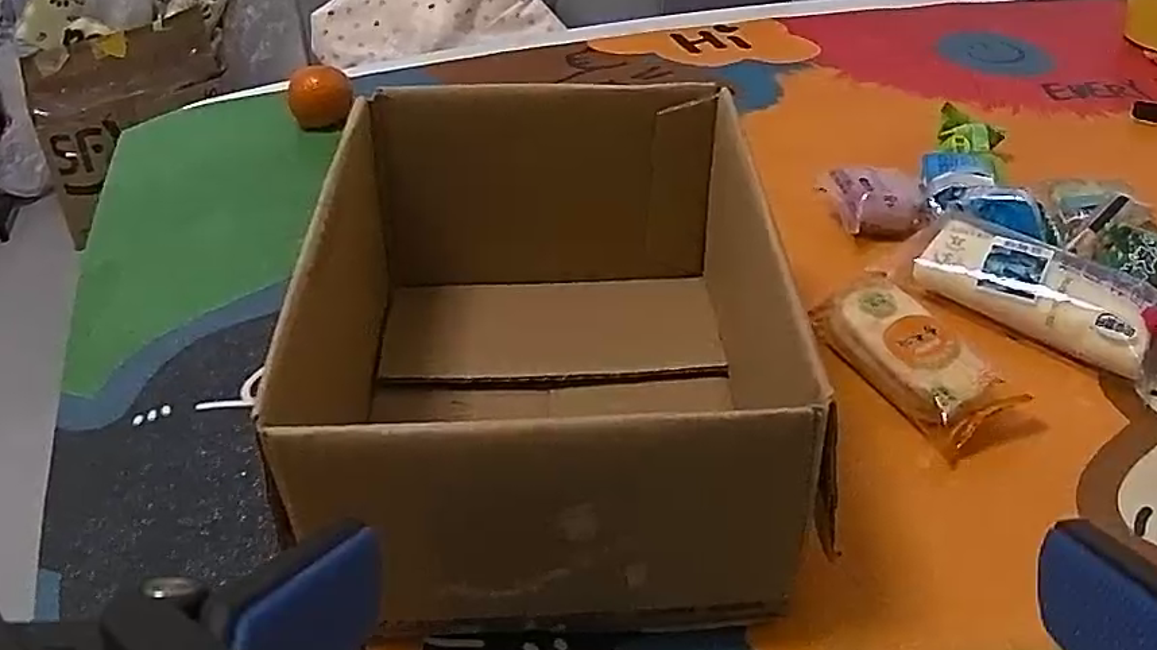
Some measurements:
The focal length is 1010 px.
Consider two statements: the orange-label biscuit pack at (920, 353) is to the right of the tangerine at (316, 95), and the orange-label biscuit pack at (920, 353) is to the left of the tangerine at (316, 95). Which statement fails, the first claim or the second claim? the second claim
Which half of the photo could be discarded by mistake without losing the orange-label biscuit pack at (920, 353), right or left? left
